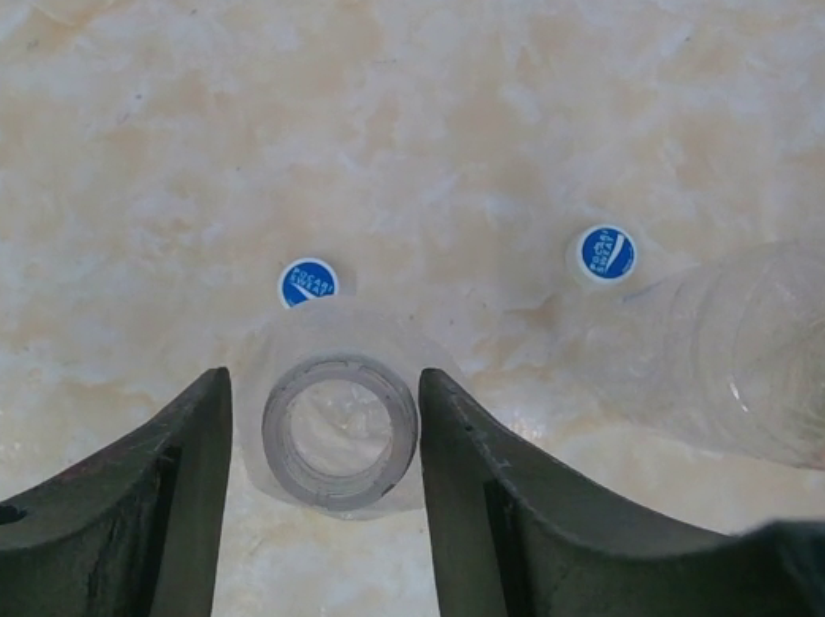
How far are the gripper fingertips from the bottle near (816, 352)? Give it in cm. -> approximately 11.9 centimeters
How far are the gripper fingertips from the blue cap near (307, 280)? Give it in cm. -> approximately 17.6 centimeters
